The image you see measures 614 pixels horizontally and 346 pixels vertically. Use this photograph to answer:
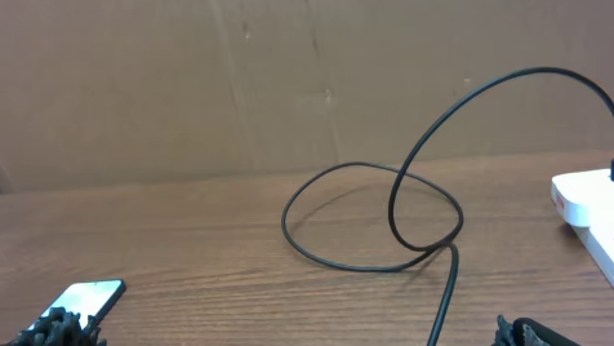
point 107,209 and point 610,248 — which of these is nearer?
point 610,248

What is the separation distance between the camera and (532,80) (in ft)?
1.741

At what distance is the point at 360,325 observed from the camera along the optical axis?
1.121 ft

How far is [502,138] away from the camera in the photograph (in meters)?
0.570

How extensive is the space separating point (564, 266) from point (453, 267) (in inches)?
3.59

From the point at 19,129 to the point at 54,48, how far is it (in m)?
0.231

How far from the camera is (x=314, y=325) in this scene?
1.157ft

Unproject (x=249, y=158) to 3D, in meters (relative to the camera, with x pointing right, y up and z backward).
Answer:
(-0.096, 0.024, -0.701)

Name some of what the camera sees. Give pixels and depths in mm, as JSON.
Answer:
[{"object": "brown cardboard wall", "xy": [308, 58], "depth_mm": 597}, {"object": "phone", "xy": [89, 301], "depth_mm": 439}]

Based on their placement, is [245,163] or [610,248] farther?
[245,163]

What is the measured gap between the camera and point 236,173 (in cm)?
72.3

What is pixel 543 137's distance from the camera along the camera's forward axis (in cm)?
55.6

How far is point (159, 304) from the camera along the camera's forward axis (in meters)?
0.427

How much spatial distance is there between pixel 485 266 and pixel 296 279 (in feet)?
0.587

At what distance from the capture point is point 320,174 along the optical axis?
635 millimetres

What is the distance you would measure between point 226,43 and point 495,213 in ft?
1.431

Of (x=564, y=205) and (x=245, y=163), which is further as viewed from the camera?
(x=245, y=163)

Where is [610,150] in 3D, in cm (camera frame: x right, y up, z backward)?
(38.3, 2.8, -52.7)
